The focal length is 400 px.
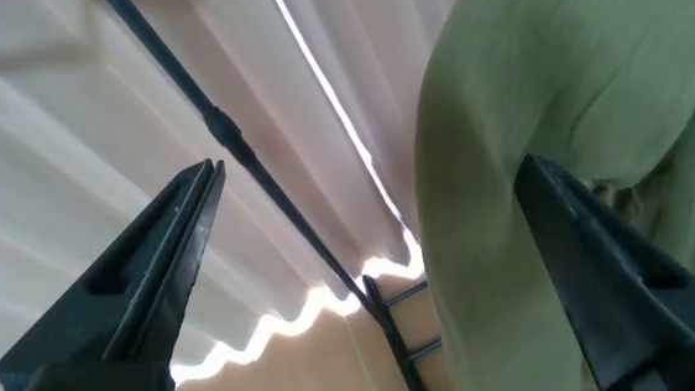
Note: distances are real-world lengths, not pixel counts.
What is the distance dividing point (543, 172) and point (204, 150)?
704 millimetres

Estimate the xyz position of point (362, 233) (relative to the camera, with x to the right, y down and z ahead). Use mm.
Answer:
(38, 98, 1078)

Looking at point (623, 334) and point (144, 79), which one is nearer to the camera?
point (623, 334)

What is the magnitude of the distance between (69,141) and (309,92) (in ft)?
1.285

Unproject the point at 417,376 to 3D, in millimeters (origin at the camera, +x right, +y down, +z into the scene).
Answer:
(170, 444, 1004)

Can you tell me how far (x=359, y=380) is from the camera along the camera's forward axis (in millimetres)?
1068

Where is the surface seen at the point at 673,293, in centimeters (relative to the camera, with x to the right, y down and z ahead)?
(7.8, 2.4, 9.9)

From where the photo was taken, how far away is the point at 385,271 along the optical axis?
1202 mm

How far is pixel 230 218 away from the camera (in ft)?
2.898

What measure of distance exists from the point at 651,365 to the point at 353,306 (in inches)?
44.59

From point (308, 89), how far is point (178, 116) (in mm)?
228

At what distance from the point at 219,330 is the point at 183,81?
0.848 metres

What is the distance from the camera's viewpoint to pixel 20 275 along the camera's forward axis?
0.778 meters

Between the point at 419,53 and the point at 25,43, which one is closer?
the point at 25,43

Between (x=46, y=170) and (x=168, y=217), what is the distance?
72.7 centimetres

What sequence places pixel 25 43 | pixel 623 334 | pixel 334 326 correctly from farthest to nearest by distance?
pixel 334 326 → pixel 25 43 → pixel 623 334

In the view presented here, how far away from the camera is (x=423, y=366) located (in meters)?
1.020

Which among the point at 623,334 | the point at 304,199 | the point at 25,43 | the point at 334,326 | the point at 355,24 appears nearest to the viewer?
the point at 623,334

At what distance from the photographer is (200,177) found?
0.132 m

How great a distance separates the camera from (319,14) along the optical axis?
61.2 cm

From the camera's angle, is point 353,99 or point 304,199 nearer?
point 353,99

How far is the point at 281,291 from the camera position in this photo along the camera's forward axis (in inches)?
43.77

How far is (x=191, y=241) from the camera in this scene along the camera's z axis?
0.120m
